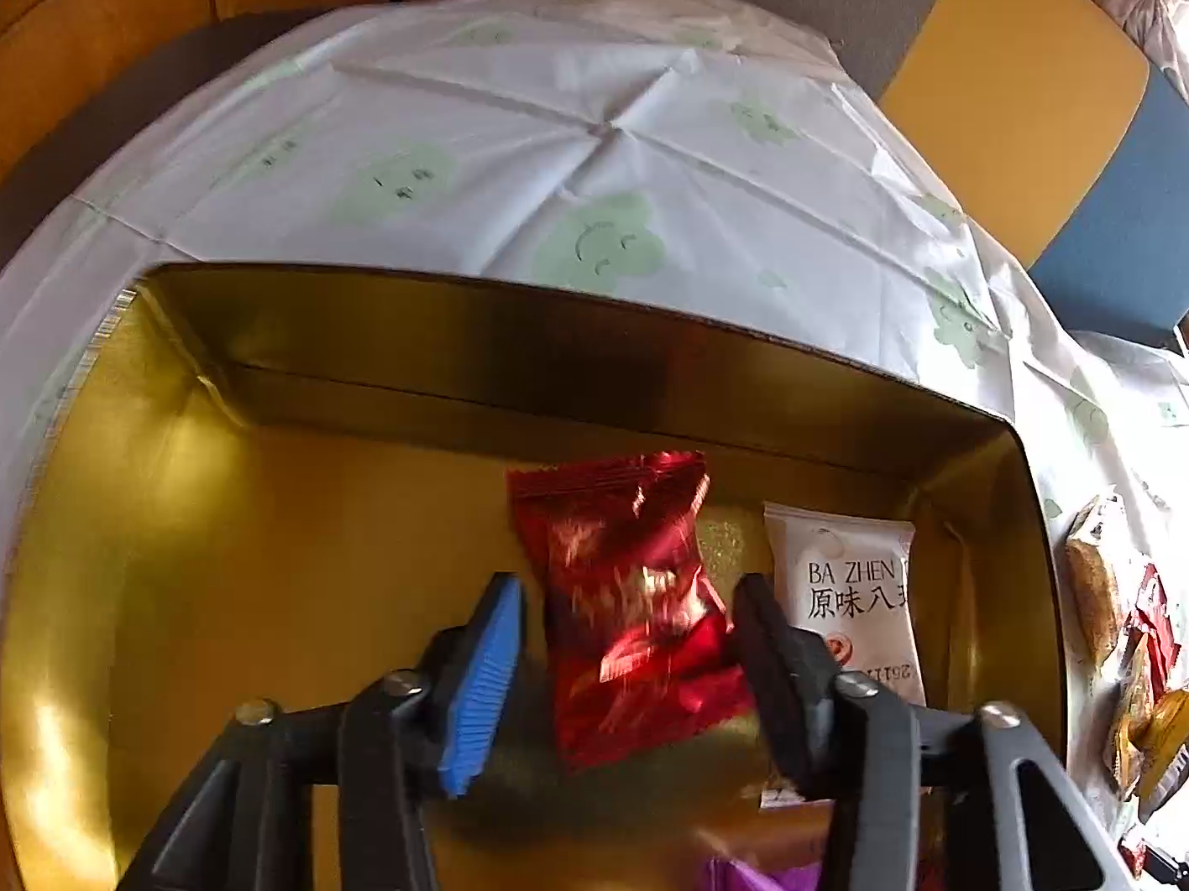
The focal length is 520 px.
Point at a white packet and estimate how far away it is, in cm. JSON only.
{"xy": [850, 591], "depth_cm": 12.7}
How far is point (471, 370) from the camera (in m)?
0.133
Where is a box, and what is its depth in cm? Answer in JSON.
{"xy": [262, 575], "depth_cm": 11.3}
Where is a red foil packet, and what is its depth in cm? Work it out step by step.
Position in the image: (623, 533)
Edges: (544, 620), (714, 589)
Apparent size = √((714 − 544)² + (620 − 589)²) = 173 px
Real size ≈ 3.9 cm
Distance = focal length × real size ÷ apparent size = 520 × 3.9 ÷ 173 = 11.7 cm
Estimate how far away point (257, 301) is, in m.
0.107
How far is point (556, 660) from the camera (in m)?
0.105
